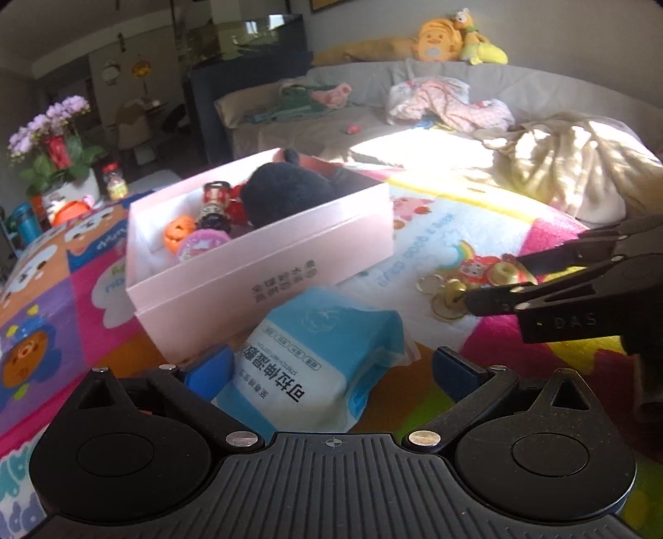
farther target (the spot at (x=490, y=157), the spot at (x=129, y=154))	spot at (x=129, y=154)
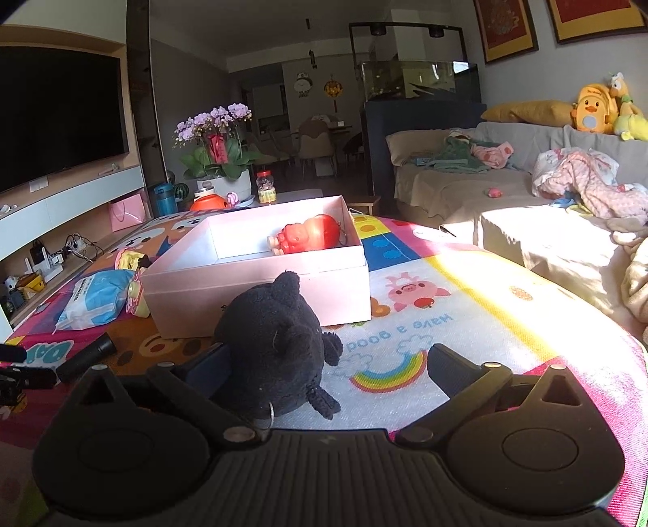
farther target (the spot at (x=545, y=307), the spot at (x=555, y=228))	spot at (x=555, y=228)
